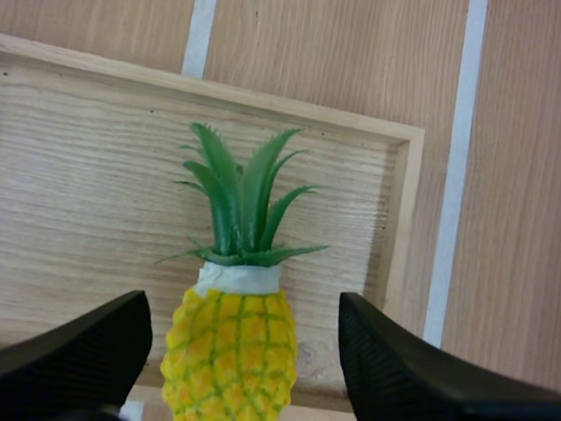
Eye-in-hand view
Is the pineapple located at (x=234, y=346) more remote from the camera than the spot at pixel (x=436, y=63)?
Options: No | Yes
No
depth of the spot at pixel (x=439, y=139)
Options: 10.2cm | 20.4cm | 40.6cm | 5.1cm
20.4cm
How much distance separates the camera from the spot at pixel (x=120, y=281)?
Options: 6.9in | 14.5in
6.9in
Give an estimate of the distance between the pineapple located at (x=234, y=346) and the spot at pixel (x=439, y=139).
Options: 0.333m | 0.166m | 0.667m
0.166m
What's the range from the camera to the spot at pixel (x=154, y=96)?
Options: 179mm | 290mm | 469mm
179mm
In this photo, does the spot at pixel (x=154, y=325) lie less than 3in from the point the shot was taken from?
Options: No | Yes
No
